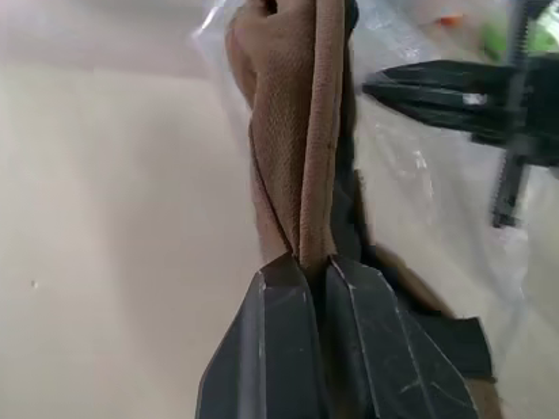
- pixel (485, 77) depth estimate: 26.5 cm.
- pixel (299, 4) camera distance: 11.3 cm.
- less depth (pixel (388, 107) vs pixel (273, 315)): Pixel (273, 315).
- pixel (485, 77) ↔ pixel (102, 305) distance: 21.0 cm.
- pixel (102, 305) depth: 23.7 cm.
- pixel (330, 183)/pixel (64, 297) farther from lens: Pixel (64, 297).
